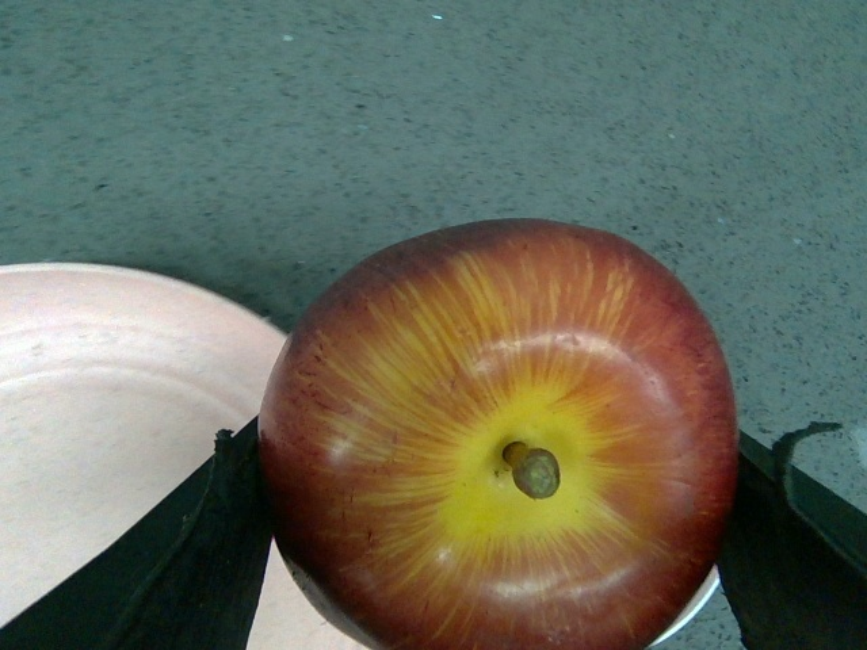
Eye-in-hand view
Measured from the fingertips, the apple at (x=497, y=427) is 3 centimeters away.
